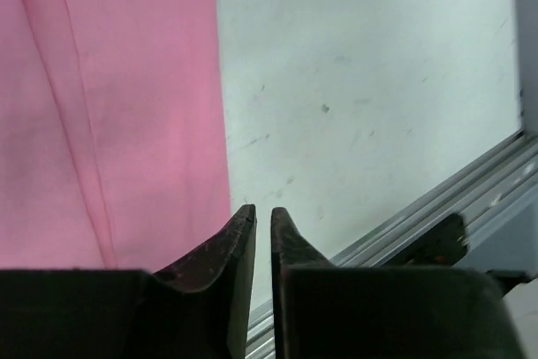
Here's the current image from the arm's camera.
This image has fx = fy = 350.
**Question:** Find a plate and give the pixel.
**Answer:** I can't spot any plate.

